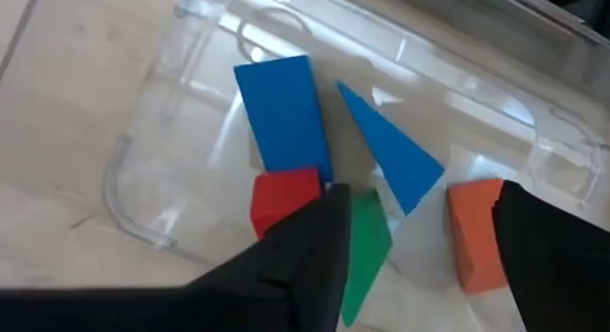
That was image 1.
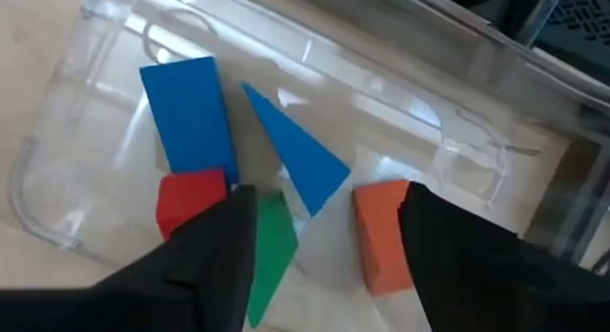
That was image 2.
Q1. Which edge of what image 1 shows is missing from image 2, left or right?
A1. left

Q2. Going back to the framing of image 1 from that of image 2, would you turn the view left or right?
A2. left

